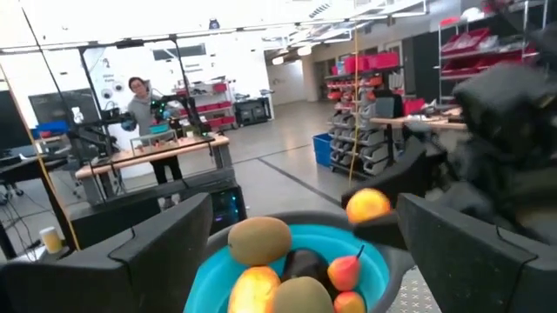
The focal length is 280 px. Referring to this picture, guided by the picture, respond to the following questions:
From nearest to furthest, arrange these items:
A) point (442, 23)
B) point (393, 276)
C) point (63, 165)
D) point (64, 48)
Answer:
point (393, 276), point (63, 165), point (64, 48), point (442, 23)

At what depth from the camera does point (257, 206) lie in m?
3.126

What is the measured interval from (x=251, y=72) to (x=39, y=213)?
3.744 m

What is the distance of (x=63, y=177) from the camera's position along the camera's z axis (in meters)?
2.679

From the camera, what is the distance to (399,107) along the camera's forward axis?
2.600m

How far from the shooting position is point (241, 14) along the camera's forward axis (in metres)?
4.630

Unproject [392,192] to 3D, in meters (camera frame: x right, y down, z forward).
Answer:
(0.091, 0.027, 0.229)

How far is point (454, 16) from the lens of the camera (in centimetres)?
450.6

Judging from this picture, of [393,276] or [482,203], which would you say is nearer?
[482,203]

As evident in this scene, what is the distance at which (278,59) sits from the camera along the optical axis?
5.283 metres

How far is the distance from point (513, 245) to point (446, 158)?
0.179 metres

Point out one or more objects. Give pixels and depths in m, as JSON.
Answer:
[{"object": "yellow oblong fruit", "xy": [254, 287], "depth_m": 0.264}, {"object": "dark ball", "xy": [305, 263], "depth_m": 0.293}]

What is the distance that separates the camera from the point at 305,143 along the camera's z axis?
5.132 m

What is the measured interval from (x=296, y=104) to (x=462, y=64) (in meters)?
2.919

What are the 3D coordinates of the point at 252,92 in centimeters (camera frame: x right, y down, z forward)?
(-51.8, -123.6, 521.9)

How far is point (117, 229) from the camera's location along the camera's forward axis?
6.835 ft

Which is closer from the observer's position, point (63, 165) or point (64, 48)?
point (63, 165)
